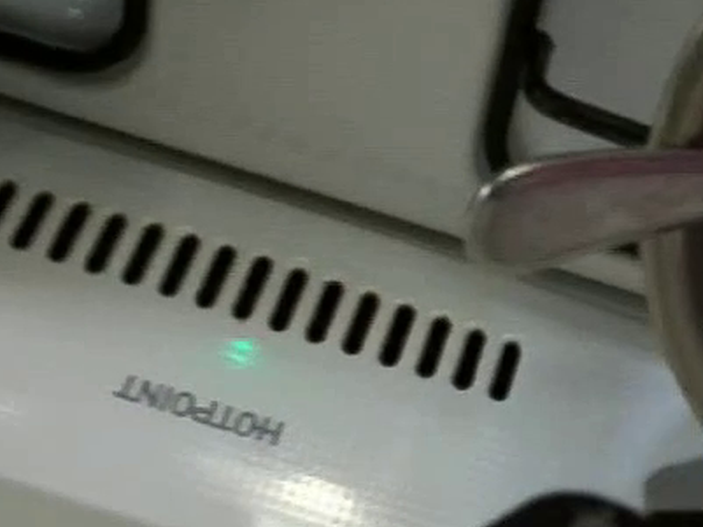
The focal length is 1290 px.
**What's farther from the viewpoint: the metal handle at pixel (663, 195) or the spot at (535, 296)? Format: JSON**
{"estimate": "spot at (535, 296)"}

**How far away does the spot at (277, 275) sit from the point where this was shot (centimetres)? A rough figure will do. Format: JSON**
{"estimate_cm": 38}

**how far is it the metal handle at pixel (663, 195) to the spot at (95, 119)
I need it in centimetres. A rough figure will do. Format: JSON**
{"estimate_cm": 26}

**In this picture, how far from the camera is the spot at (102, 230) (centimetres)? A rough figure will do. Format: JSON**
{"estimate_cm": 38}

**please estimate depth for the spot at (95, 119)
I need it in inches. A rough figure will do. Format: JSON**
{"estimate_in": 16}

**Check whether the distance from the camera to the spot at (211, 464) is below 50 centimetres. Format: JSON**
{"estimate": true}

